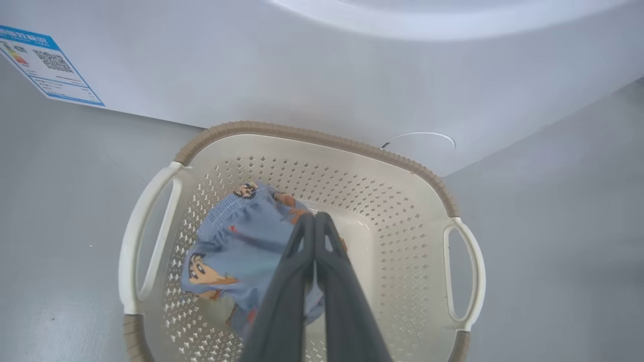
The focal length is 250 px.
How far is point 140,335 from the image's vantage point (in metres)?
0.161

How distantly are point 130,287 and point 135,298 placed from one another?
0.011 meters

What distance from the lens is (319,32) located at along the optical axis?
0.192m

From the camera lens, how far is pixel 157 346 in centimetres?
17.8

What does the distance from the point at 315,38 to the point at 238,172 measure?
0.164 m

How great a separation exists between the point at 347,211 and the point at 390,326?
151 millimetres

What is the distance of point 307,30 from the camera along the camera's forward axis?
0.623 ft

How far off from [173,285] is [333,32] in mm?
261

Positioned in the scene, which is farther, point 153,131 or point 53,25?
point 153,131

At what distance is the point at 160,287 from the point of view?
0.207m

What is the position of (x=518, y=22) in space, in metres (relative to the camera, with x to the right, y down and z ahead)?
(0.147, -0.112, 0.173)

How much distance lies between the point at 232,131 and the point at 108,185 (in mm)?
204

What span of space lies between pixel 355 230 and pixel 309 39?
0.256 m

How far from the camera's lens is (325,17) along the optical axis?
0.598ft

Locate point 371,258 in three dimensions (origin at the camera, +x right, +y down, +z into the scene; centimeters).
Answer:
(7.2, 11.7, 34.1)

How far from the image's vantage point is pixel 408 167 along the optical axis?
0.274m

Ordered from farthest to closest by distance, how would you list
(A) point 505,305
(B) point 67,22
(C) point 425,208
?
(A) point 505,305
(C) point 425,208
(B) point 67,22

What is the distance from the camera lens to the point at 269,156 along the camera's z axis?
0.887 feet

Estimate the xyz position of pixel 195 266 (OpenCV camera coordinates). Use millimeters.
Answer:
(-114, 86, 227)

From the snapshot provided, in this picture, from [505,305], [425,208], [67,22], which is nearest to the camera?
[67,22]

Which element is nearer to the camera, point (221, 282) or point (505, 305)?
point (221, 282)

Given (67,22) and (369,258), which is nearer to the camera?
(67,22)

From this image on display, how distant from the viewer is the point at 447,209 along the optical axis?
0.843 feet
